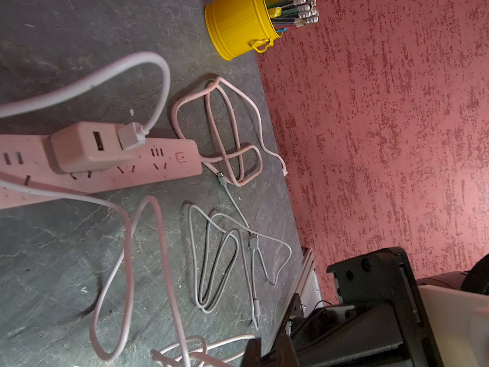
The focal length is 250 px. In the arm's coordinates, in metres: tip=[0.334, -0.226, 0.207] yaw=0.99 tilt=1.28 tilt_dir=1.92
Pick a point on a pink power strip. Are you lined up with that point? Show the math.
Pink power strip: at (10, 157)
Going straight down, the gripper lands at: (16, 337)
Error right in the picture: about -0.046 m
Error up in the picture: about 0.103 m
Picture right, in the arm's axes = (cos(yaw), sin(yaw)) = (cos(0.99), sin(0.99)) = (0.549, 0.836)
Picture up, in the arm's axes = (-sin(yaw), cos(yaw)) = (-0.836, 0.549)
Move = error right * picture right + error up * picture up = -0.046 * (0.549, 0.836) + 0.103 * (-0.836, 0.549) = (-0.111, 0.018) m
Goal = tip + move = (0.334, -0.226) + (-0.111, 0.018) = (0.223, -0.208) m
Length of the move = sqrt((-0.111)^2 + 0.018^2) = 0.112 m
Lined up (within 0.02 m)? 0.112 >= 0.02, so no
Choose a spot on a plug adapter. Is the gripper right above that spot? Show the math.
Plug adapter: at (88, 149)
Going straight down, the gripper lands at: (16, 337)
Error right in the picture: about -0.024 m (measured in the arm's xy plane; from this camera angle, the point appears right of the landing spot)
Error up in the picture: about 0.108 m
Picture right, in the arm's axes = (cos(yaw), sin(yaw)) = (cos(0.99), sin(0.99)) = (0.549, 0.836)
Picture up, in the arm's axes = (-sin(yaw), cos(yaw)) = (-0.836, 0.549)
Move = error right * picture right + error up * picture up = -0.024 * (0.549, 0.836) + 0.108 * (-0.836, 0.549) = (-0.103, 0.039) m
Goal = tip + move = (0.334, -0.226) + (-0.103, 0.039) = (0.231, -0.187) m
Length of the move = sqrt((-0.103)^2 + 0.039^2) = 0.110 m
Lined up (within 0.02 m)? 0.110 >= 0.02, so no
